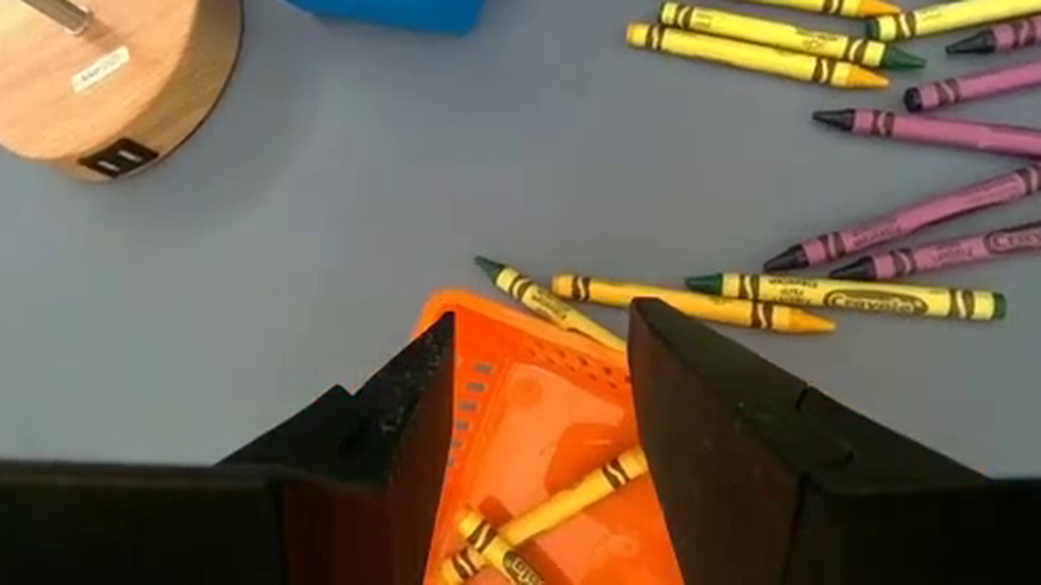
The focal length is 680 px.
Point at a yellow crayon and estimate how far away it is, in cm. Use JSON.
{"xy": [819, 70], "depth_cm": 23.7}
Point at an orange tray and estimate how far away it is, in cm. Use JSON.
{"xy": [543, 419], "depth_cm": 24.0}
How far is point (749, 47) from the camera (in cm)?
24.7
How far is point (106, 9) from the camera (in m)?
0.323
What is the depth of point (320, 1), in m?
0.287
